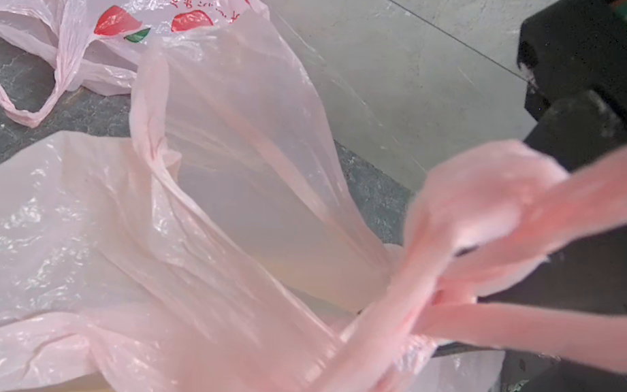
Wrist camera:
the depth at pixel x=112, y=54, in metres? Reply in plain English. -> Along the camera's viewing axis, pixel x=112, y=54 is 0.523 metres out.
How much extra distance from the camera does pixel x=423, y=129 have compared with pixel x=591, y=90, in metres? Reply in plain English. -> Pixel x=423, y=129 is more remote from the camera than pixel x=591, y=90 by 0.621 metres.
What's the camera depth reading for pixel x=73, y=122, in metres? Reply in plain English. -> Pixel x=73, y=122 appears at a camera distance of 0.467 metres.
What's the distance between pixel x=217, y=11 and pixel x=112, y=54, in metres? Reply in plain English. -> Taking depth into account, pixel x=217, y=11 and pixel x=112, y=54 are 0.156 metres apart.
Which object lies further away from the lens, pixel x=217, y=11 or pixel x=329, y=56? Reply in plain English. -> Of pixel x=217, y=11 and pixel x=329, y=56, the one sitting further away is pixel x=329, y=56.
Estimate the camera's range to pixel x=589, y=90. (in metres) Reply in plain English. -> Pixel x=589, y=90 is at a depth of 0.121 metres.
